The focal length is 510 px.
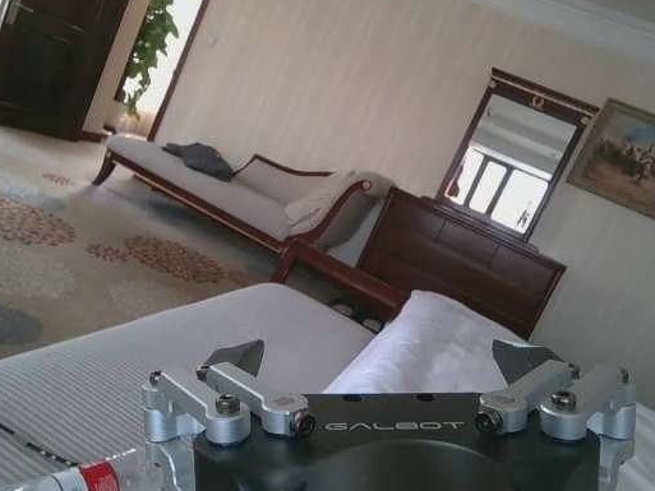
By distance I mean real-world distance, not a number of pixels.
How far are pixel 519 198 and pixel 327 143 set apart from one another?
1437mm

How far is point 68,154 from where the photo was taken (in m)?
3.984

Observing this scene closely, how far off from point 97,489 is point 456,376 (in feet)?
2.289

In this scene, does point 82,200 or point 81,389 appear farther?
point 82,200

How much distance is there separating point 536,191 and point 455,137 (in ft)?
2.212

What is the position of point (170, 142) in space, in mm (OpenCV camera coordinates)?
(-1285, -850, 4179)

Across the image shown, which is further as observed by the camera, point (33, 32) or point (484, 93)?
point (33, 32)

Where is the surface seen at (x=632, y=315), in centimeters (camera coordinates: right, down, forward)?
(199.5, 46.0, 318.9)

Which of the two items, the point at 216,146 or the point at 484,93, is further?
the point at 216,146

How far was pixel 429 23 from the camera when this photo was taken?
11.522 feet

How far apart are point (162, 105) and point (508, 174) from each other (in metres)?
2.781

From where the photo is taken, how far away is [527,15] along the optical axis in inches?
130.29

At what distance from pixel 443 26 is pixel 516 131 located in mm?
921

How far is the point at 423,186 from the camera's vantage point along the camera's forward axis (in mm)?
3575

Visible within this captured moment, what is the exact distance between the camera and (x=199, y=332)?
3.692 ft

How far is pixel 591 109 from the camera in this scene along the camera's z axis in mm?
3167

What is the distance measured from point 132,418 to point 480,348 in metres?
0.850

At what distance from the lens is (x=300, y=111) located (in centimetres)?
382.9

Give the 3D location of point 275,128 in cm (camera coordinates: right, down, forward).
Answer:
(-40.0, -90.8, 389.9)

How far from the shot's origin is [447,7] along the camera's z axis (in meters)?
3.469

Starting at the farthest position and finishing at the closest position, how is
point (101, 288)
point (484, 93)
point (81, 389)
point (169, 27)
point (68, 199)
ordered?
point (169, 27) → point (484, 93) → point (68, 199) → point (101, 288) → point (81, 389)

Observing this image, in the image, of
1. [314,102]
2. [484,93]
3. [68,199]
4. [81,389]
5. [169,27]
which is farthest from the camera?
[169,27]

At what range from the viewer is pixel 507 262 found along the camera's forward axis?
117.96 inches
